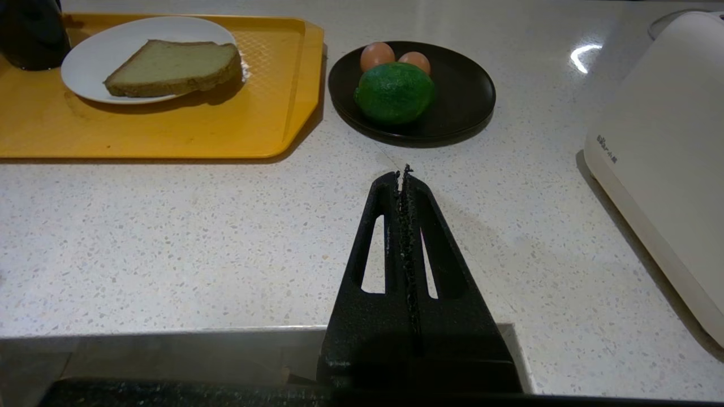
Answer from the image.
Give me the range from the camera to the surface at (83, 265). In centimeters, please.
29.8 cm
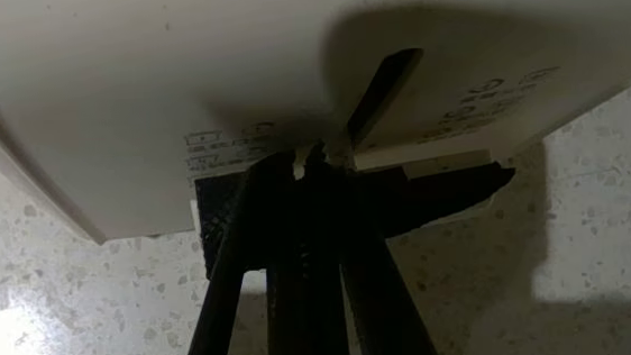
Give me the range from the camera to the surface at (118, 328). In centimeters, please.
21.9 cm
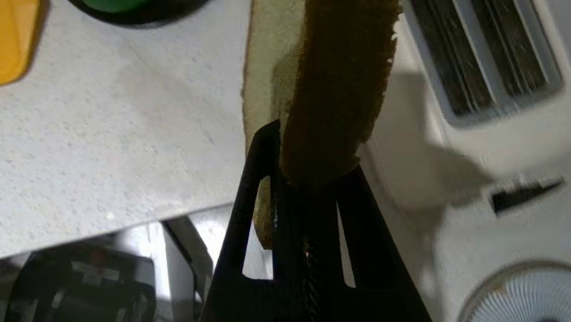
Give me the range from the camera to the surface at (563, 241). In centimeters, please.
51.7 cm
